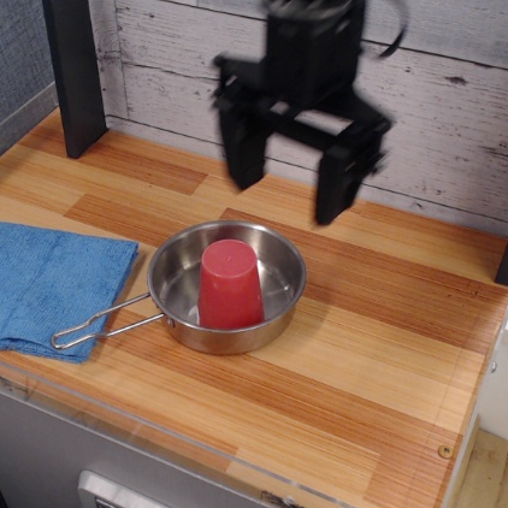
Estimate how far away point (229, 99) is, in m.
0.38
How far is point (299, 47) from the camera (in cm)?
33.4
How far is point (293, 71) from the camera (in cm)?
34.4
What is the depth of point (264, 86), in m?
0.36
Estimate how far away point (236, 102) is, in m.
0.38
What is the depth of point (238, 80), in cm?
37.3
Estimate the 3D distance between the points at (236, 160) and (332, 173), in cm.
6.4
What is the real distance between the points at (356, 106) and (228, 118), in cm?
7.0
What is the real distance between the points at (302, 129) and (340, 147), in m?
0.03
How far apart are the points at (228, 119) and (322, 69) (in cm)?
6.2
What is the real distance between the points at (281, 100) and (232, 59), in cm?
4.9
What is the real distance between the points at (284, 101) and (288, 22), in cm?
4.2
